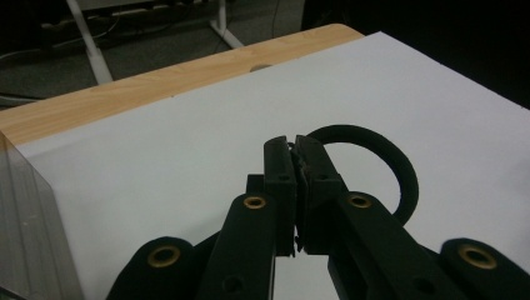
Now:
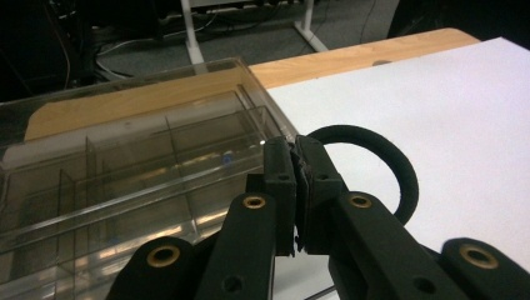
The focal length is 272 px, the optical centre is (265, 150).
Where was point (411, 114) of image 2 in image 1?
[280, 130]
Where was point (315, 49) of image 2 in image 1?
[233, 48]
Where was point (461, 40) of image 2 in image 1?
[347, 36]
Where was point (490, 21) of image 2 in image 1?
[386, 13]
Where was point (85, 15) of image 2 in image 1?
out of view
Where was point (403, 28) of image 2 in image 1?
[314, 22]
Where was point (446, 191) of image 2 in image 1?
hidden
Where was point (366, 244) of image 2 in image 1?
on the gripper
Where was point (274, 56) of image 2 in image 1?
[190, 59]
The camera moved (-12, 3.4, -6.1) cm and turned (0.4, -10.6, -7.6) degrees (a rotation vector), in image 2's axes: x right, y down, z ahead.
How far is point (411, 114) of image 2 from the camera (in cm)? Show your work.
Same point in image 1: (280, 130)
Lens distortion: small
Corrected for the turn = (280, 130) rotated by (-0.4, 10.6, 7.6) degrees = (334, 137)
Disparity in x = 334 - 411 = -77 px
Pixels from centre = 334 - 265 = 69 px
Depth = (focal length * move right - pixels from centre * move ahead) / disparity = (272 * (-12) - 69 * (-6.1)) / (-77) = (-3264 - (-420.9)) / (-77) = -2843.1 / (-77) = 36.9 cm
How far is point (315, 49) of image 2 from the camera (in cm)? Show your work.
Same point in image 1: (233, 48)
Lens distortion: small
Corrected for the turn = (233, 48) rotated by (-0.4, 10.6, 7.6) degrees = (297, 50)
Disparity in x = 297 - 315 = -18 px
Pixels from centre = 297 - 265 = 32 px
Depth = (focal length * move right - pixels from centre * move ahead) / disparity = (272 * (-12) - 32 * (-6.1)) / (-18) = (-3264 - (-195.2)) / (-18) = -3068.8 / (-18) = 170.5 cm
